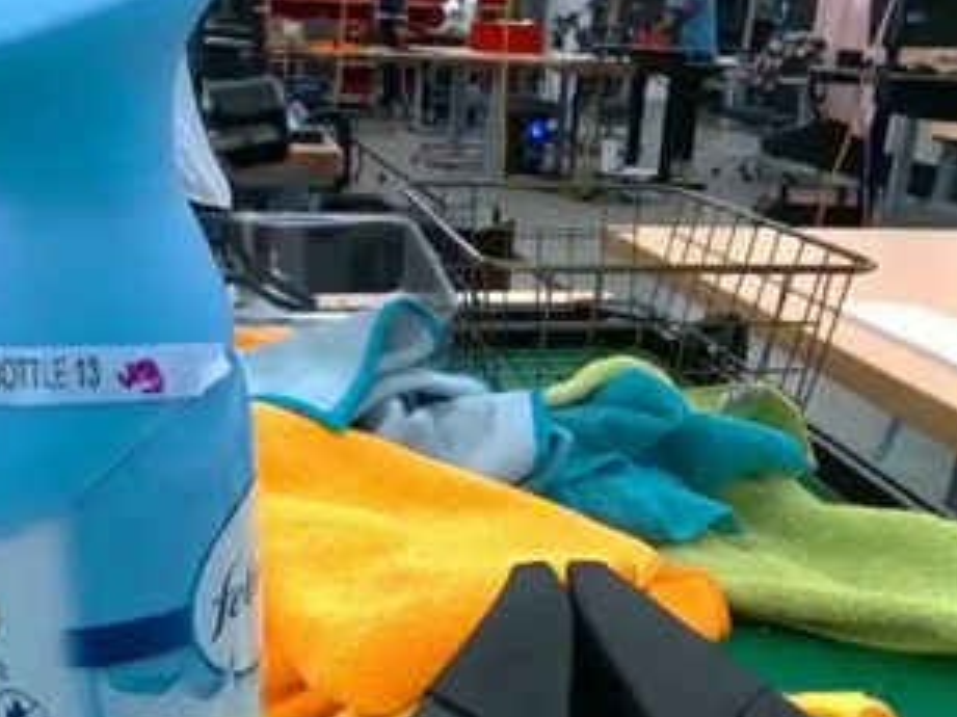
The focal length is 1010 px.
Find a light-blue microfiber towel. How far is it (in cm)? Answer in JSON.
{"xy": [350, 375], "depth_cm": 40.3}
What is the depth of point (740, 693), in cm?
7.4
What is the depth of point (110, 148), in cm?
16.0
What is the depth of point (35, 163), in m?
0.16
